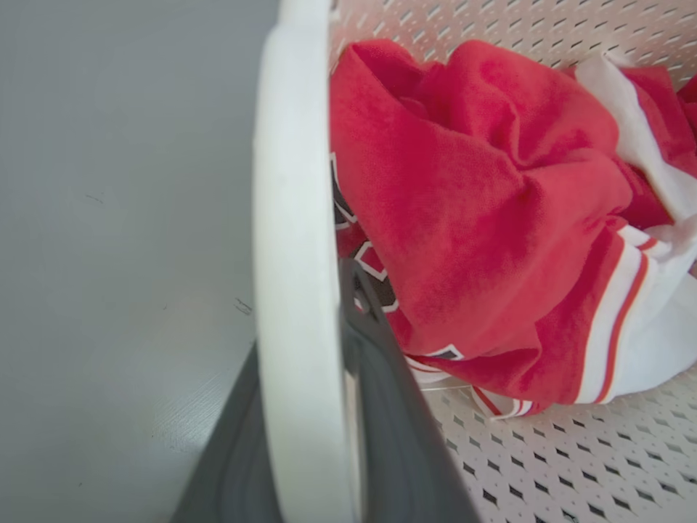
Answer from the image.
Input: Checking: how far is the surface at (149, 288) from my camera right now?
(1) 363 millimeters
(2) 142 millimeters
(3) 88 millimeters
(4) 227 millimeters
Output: (4) 227 millimeters
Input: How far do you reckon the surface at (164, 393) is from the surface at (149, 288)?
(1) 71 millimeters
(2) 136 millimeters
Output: (1) 71 millimeters
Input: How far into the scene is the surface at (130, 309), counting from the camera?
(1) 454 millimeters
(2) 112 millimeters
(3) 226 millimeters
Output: (3) 226 millimeters
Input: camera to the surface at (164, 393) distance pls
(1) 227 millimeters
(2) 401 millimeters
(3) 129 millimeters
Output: (1) 227 millimeters
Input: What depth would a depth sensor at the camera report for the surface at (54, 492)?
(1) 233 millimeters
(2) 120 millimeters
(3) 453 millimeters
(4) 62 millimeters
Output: (1) 233 millimeters
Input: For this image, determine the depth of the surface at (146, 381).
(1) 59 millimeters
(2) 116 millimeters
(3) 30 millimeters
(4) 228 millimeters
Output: (4) 228 millimeters
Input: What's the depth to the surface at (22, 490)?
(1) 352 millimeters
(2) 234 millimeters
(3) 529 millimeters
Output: (2) 234 millimeters
